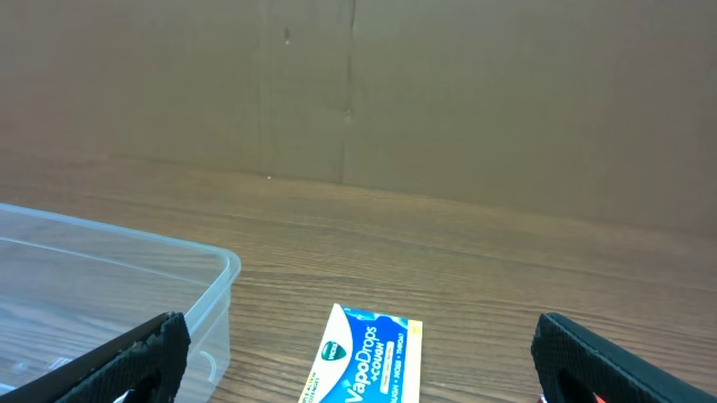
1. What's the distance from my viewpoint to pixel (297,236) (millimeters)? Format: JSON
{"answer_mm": 477}
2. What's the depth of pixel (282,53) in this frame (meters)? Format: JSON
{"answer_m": 0.562}
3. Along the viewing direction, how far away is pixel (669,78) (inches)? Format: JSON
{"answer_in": 19.6}
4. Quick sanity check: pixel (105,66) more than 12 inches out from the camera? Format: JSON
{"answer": true}
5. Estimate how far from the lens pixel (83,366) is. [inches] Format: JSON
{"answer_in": 2.5}
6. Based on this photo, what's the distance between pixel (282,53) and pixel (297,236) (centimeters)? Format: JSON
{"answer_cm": 29.1}
